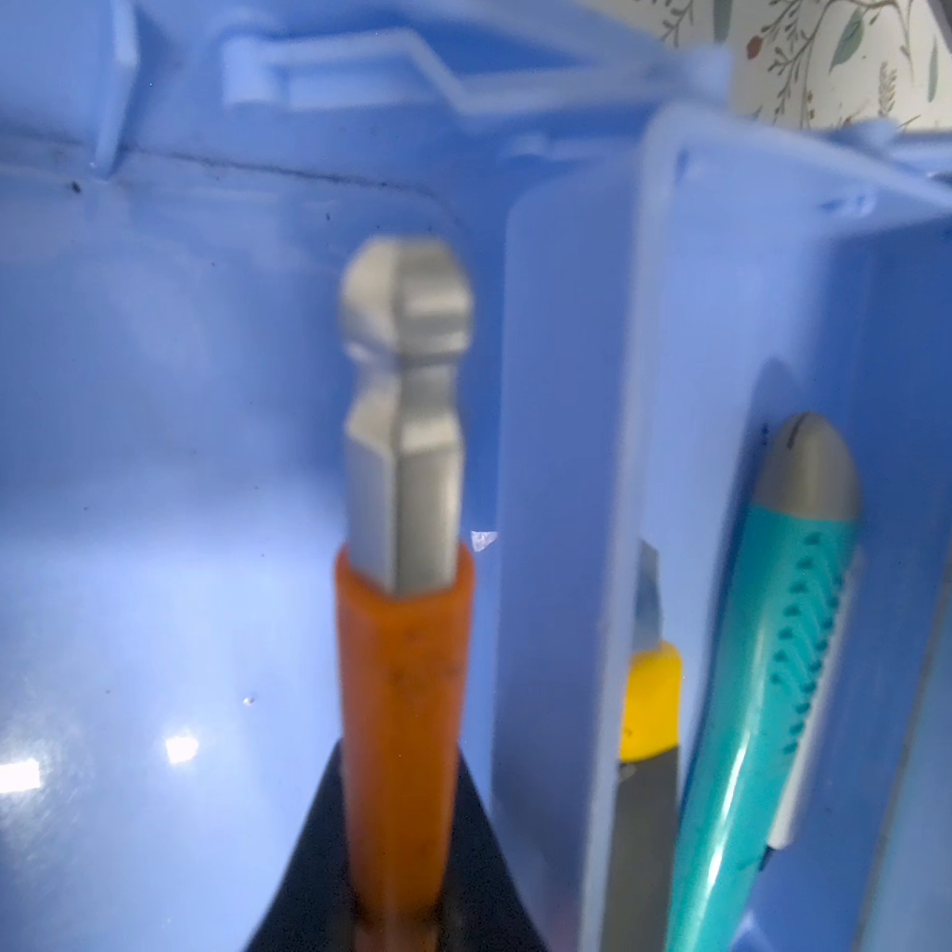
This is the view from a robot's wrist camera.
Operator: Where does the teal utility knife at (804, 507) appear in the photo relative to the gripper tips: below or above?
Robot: The teal utility knife at (804, 507) appears above the gripper tips in the photo.
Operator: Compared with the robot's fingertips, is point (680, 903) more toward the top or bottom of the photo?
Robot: Point (680, 903) is nearer the bottom of the photo than the robot's fingertips.
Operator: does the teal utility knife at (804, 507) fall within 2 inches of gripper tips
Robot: No.
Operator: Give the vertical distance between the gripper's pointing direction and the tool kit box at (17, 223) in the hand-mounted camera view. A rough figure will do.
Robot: Looks like 3 inches up.
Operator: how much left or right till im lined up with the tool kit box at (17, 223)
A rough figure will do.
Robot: Roughly 3 inches left.
